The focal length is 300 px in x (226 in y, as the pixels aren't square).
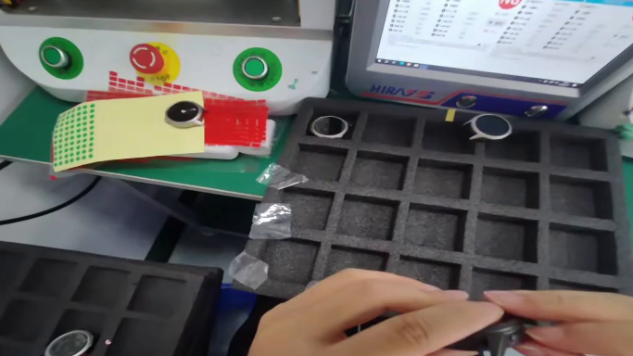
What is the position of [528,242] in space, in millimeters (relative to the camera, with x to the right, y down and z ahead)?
(216, 89, 295)

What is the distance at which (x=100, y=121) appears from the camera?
383 mm

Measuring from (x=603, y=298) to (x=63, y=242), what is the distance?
80.7 cm

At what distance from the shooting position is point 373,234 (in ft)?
0.991

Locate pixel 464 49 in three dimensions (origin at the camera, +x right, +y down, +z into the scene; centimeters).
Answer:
(14.7, -16.2, 34.6)

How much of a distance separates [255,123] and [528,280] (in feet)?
1.193

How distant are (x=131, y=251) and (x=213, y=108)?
0.636 meters

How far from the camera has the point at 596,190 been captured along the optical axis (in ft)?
1.089

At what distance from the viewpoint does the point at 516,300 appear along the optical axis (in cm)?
10.4

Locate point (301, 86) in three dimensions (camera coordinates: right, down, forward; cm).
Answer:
(-1.9, -13.7, 39.4)

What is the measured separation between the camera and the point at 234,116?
0.386 metres

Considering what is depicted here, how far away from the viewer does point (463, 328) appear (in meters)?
0.088

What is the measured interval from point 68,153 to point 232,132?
21.1cm

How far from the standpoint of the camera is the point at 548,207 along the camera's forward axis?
0.987 feet

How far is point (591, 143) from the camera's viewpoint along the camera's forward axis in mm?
374

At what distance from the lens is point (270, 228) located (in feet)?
0.936

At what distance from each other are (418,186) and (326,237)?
0.134 m
